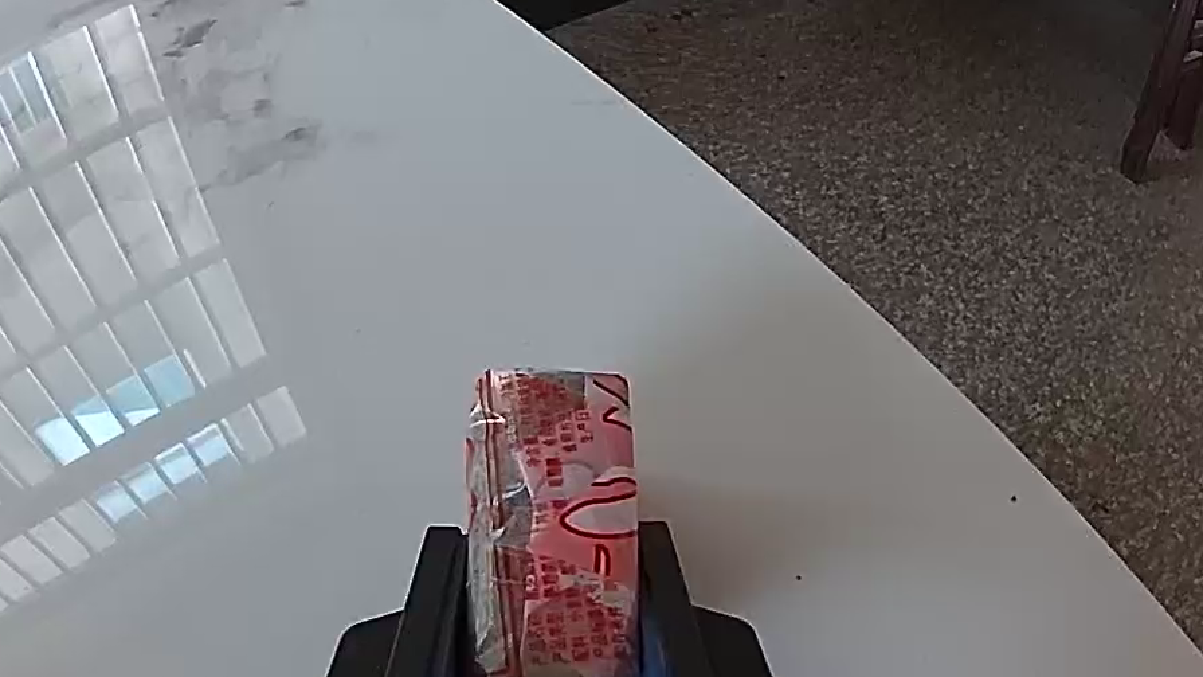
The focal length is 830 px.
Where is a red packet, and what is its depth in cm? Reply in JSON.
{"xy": [552, 488], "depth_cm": 10.7}
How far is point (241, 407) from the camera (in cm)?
15.5
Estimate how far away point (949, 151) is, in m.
1.207
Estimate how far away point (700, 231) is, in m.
0.182
